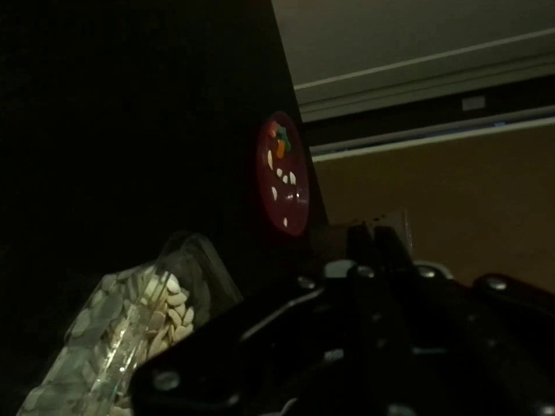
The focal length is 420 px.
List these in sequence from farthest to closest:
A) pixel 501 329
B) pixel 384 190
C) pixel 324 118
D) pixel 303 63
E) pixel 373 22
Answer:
pixel 324 118, pixel 303 63, pixel 373 22, pixel 384 190, pixel 501 329

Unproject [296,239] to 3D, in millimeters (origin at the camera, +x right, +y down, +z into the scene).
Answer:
(31, 52, 692)

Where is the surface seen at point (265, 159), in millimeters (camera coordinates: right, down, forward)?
(-16, -64, 566)

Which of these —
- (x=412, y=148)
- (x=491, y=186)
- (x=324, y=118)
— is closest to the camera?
(x=491, y=186)

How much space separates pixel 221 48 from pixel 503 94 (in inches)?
75.05

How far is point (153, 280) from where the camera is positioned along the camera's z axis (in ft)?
0.98

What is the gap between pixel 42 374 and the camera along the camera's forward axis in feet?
0.79

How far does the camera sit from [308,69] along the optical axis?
6.780 ft

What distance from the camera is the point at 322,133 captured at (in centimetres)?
233.2

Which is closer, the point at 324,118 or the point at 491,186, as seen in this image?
the point at 491,186

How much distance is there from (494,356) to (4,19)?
288 mm

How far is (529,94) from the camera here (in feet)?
6.37

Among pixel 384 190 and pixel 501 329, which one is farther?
pixel 384 190

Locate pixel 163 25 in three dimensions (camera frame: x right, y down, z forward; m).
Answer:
(-0.104, -0.168, 0.395)

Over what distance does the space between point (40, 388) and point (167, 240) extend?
0.15m

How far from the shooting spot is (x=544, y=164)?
1.05 m

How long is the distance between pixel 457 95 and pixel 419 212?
4.159ft

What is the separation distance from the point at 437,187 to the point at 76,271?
1.01 m

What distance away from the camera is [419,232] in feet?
3.29

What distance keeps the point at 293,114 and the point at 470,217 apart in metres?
0.52

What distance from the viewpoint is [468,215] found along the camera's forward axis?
994 mm

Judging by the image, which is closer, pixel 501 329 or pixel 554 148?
pixel 501 329

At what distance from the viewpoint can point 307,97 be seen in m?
2.17
